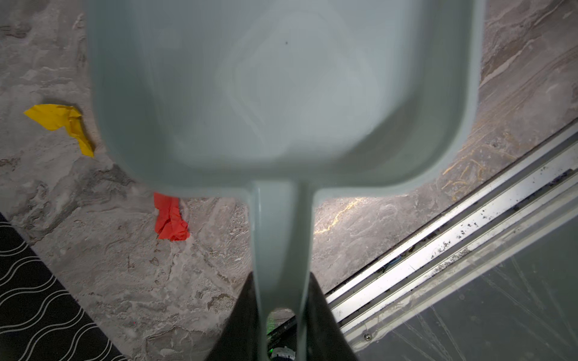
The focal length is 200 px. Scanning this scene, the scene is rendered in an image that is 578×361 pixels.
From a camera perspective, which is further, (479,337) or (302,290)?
(479,337)

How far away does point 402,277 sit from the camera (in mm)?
276

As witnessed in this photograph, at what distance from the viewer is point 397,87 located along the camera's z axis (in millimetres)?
69

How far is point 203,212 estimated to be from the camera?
0.299m

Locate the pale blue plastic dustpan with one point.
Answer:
[281, 93]

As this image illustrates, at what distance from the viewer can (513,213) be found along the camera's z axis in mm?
251

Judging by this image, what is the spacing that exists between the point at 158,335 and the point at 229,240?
0.213 metres

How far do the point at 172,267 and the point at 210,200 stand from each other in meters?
0.125

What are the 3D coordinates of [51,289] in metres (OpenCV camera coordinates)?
(-0.444, 0.214, 0.385)

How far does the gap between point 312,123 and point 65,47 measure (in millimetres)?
418

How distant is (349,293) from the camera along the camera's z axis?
0.289m

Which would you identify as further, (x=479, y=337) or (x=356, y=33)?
(x=479, y=337)

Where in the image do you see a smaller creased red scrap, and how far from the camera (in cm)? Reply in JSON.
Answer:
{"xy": [170, 219], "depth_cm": 29.6}

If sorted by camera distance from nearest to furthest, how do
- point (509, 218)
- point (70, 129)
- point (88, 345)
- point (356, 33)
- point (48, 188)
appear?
point (356, 33) → point (509, 218) → point (70, 129) → point (48, 188) → point (88, 345)

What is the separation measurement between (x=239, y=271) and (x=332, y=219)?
158 mm

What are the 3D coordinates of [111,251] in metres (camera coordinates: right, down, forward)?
(-0.280, 0.125, 0.328)

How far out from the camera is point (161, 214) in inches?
11.52

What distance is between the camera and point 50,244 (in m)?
0.341

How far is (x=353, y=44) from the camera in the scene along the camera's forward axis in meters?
0.069
